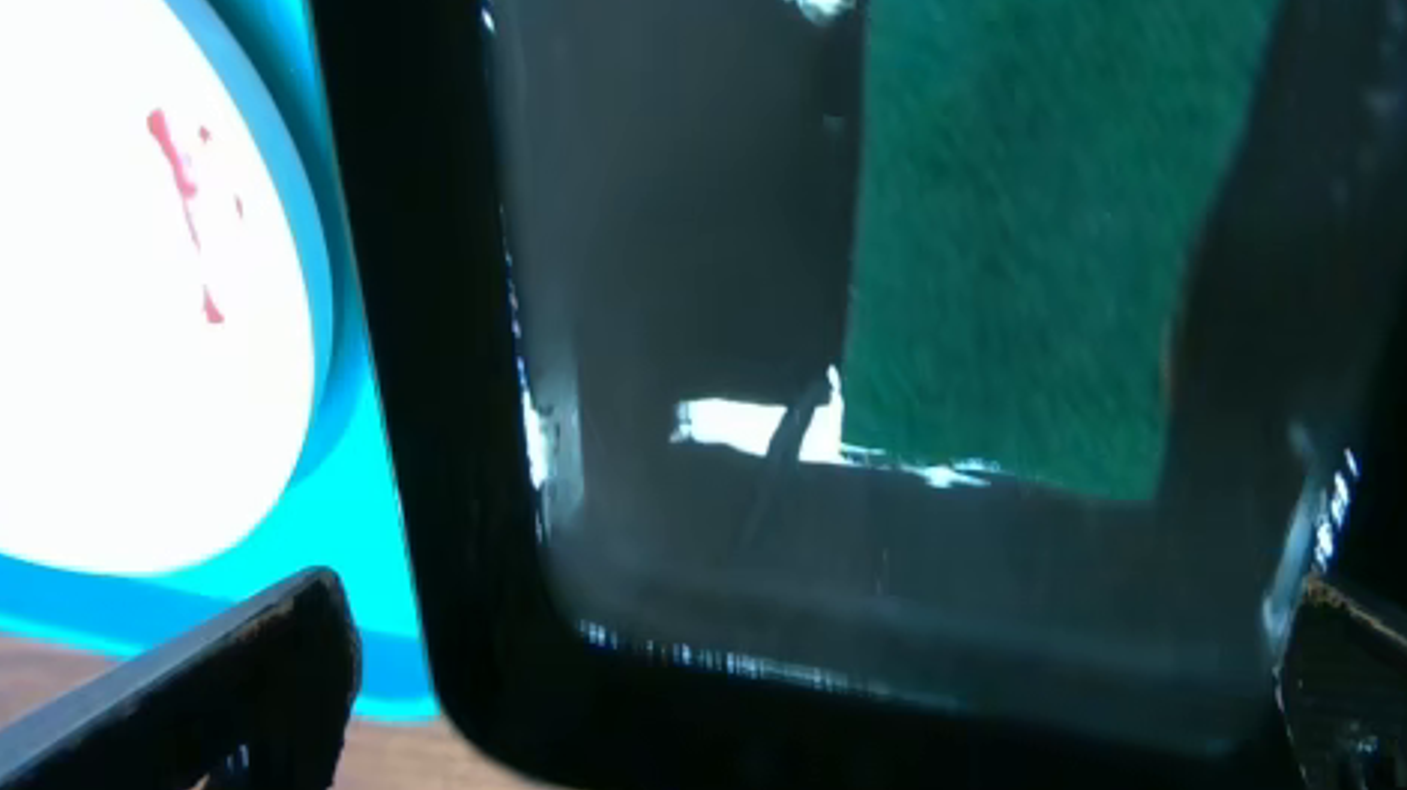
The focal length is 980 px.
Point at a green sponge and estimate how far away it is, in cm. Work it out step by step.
Location: (1067, 34)
Opposite edges: (861, 189), (1204, 217)
Span in the image = √((1204 - 861)² + (217 - 189)²) = 344 px
Physical span ≈ 5.2 cm
Depth = focal length · physical span / span in the image = 980 · 5.2 / 344 = 14.8 cm
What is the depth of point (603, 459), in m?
0.224
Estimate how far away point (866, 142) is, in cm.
15.1
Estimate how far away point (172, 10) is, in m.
0.192
